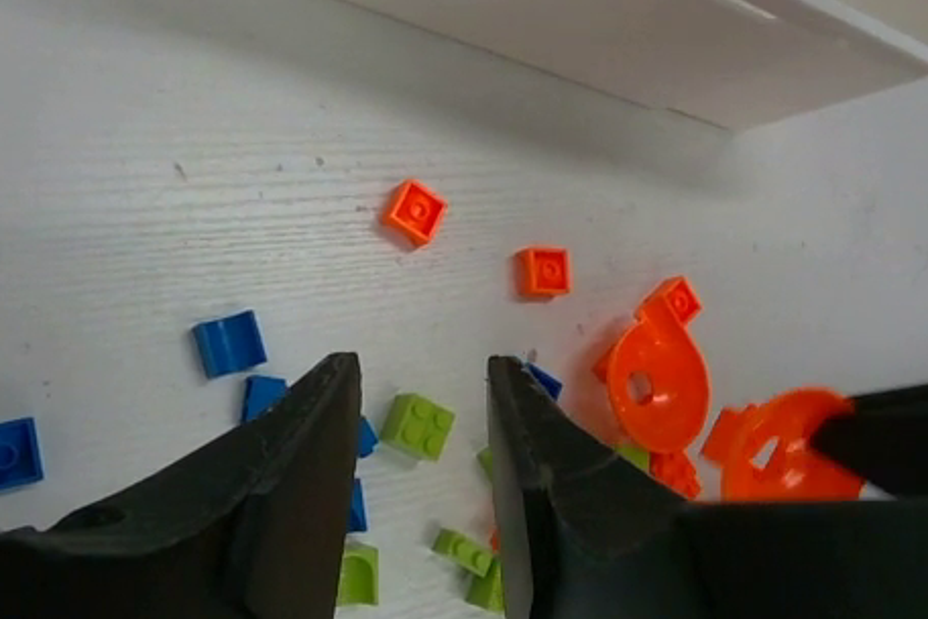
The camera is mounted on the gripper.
the green brick seen at <416, 426> ahead of fingertips along the gripper's pointing direction = 4 cm
the blue lego seen at <1, 455> lateral offset from the gripper axis = 11 cm left
the blue lego seen at <1, 455> observed depth = 19 cm
